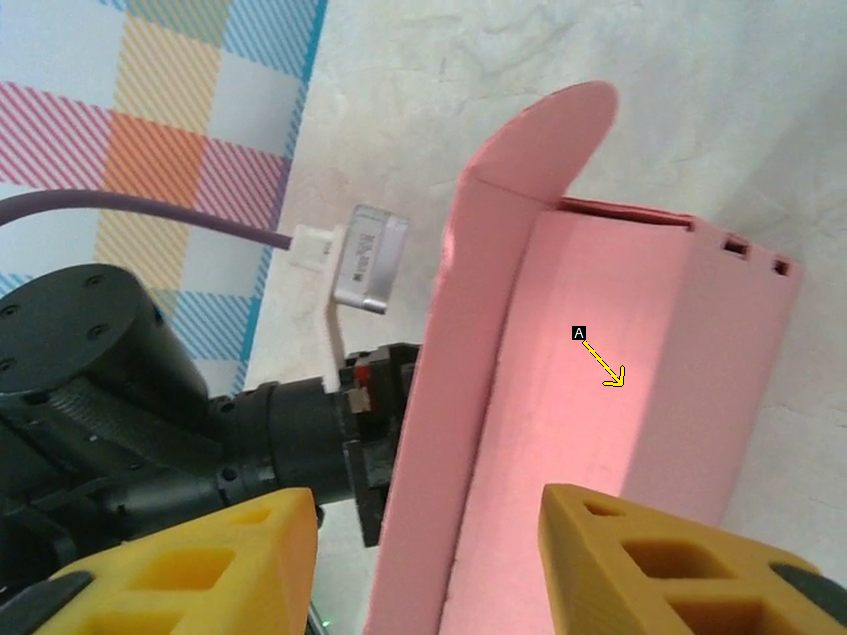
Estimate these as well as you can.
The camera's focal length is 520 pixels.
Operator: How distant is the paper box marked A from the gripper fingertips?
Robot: 0.06m away.
